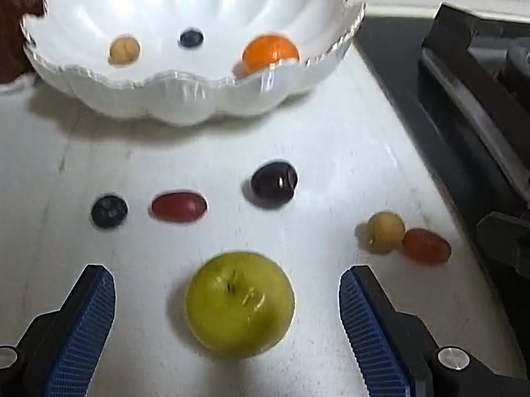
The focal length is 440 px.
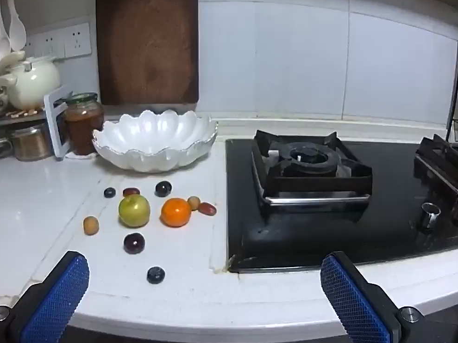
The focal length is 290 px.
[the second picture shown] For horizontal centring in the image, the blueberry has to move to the right.
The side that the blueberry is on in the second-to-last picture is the left.
